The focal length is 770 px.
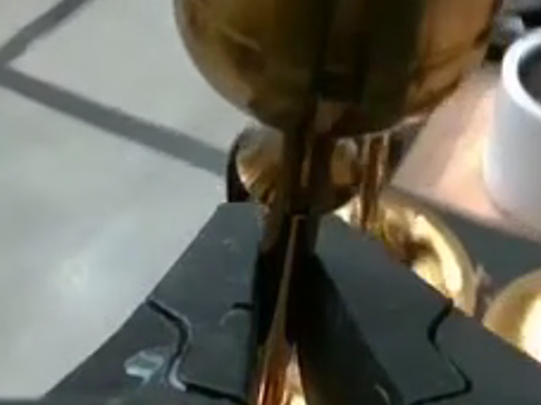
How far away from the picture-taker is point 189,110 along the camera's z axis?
70.48 inches

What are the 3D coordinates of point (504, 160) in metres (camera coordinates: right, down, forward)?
(0.124, -0.023, 0.425)

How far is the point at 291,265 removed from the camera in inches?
3.77

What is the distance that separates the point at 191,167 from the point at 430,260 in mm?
1449

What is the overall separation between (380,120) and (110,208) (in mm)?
1544

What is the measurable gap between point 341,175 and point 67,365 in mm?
1329

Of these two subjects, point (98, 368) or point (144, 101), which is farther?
point (144, 101)

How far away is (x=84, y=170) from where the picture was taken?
165.9cm

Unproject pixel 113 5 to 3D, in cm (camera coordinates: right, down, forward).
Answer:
(-44.6, -55.5, 211.0)

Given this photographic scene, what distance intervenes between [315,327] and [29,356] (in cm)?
135.6

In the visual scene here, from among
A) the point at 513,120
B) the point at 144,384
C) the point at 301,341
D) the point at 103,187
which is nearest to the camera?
the point at 144,384

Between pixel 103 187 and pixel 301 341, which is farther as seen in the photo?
pixel 103 187

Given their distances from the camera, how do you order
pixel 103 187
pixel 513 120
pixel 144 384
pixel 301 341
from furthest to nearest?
pixel 103 187 > pixel 513 120 > pixel 301 341 > pixel 144 384

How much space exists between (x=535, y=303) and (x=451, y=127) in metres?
0.274

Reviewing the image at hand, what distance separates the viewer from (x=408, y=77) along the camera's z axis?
78 mm

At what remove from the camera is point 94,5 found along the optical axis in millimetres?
2113

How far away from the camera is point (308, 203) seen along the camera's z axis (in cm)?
9.1

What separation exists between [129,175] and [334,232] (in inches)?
62.47

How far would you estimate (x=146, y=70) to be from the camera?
1.896 meters

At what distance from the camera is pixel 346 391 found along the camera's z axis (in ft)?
0.254

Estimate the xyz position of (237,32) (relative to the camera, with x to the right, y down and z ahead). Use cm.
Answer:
(-0.3, -1.7, 7.6)

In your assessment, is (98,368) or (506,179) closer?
(98,368)

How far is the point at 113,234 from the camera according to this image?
153.4 cm
